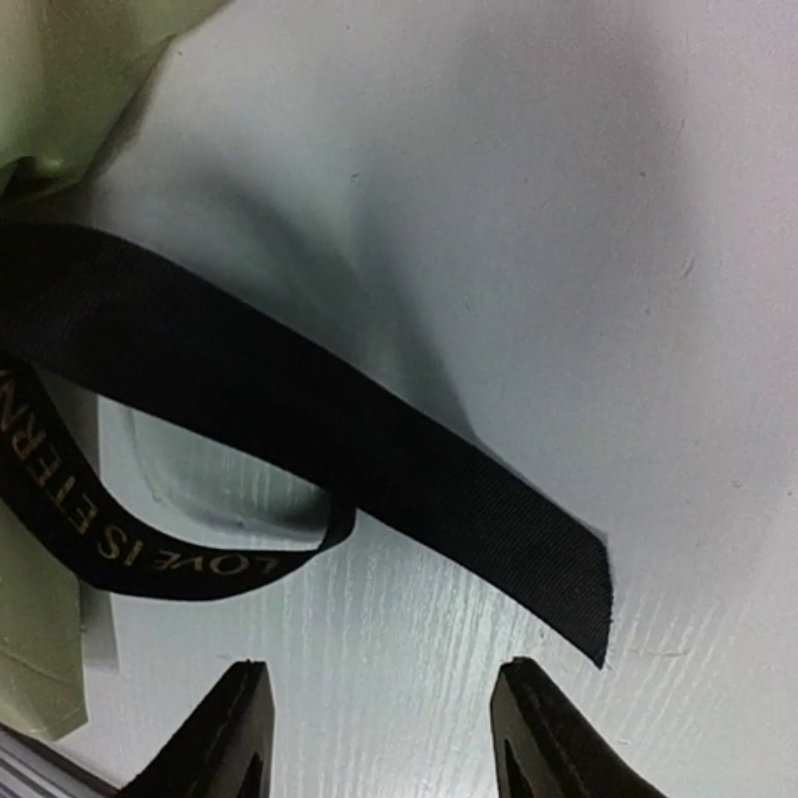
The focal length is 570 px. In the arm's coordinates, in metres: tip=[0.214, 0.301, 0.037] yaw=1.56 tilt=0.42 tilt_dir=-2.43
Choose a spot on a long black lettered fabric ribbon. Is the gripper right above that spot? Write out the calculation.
Long black lettered fabric ribbon: at (87, 306)
Going straight down, the gripper lands at: (439, 581)
Offset right in the picture ≈ -0.050 m
Offset up in the picture ≈ 0.068 m
Picture right, in the arm's axes = (cos(yaw), sin(yaw)) = (cos(1.56), sin(1.56)) = (0.011, 1.000)
Picture up, in the arm's axes = (-sin(yaw), cos(yaw)) = (-1.000, 0.011)
Move = offset right · picture right + offset up · picture up = -0.050 · (0.011, 1.000) + 0.068 · (-1.000, 0.011) = (-0.069, -0.049) m
New position = tip + move = (0.214, 0.301) + (-0.069, -0.049) = (0.145, 0.252) m
Length of the move = √((-0.069)² + (-0.049)²) = 0.085 m
Lined up (within 0.02 m)? 0.085 ≥ 0.02, so no
